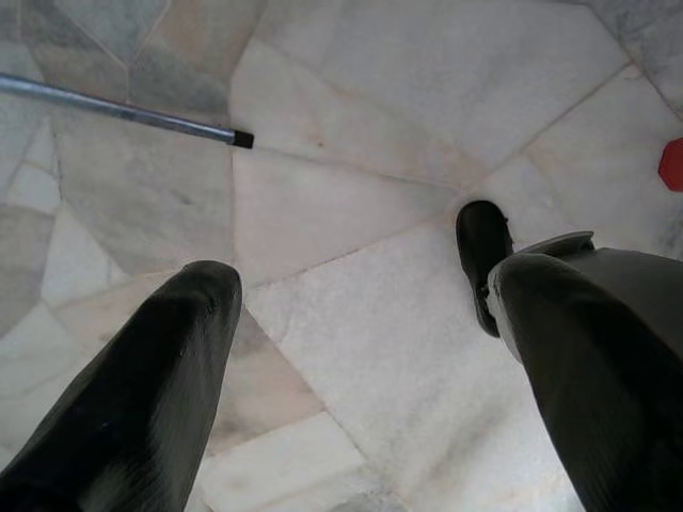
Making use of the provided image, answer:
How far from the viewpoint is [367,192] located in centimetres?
62.3

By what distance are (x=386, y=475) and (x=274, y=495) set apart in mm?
199

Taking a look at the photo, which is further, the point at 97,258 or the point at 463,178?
the point at 97,258

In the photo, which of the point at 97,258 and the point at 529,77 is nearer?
the point at 529,77

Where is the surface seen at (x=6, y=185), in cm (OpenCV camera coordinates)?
(-56.9, -12.2, 72.3)

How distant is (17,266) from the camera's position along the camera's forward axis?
750 millimetres

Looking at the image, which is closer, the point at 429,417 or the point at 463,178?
the point at 463,178

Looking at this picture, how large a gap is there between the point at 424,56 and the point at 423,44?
0.015m

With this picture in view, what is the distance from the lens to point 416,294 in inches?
25.12

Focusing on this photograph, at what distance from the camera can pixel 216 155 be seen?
0.646 meters

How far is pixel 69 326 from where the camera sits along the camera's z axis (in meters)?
0.754

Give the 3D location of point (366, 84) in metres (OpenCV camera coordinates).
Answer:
(0.027, -0.238, 0.599)

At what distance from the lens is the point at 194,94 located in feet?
2.083

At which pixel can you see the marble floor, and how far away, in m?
(363, 97), 0.602 m

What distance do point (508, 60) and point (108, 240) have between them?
65.9 cm

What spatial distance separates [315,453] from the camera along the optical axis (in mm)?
709

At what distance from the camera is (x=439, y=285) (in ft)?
2.069

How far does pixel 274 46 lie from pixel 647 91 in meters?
0.495
